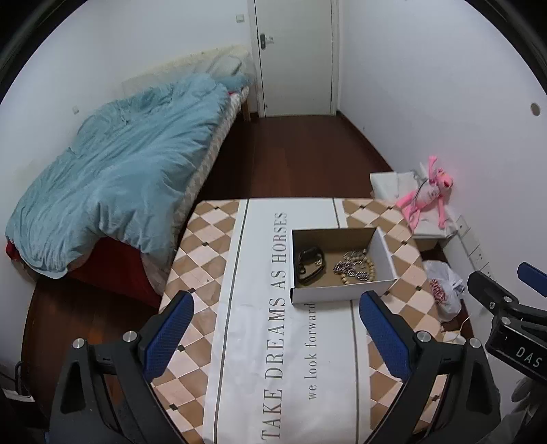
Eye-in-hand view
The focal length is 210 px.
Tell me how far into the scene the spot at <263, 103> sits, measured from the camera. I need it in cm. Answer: 213.0 cm.
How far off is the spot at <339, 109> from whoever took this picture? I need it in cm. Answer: 215.0 cm.
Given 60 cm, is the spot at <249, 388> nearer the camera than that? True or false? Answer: True.
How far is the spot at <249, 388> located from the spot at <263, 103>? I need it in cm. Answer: 256.3 cm.
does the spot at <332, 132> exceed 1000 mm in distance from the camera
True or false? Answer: True.
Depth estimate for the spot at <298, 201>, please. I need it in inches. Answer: 21.7 in.
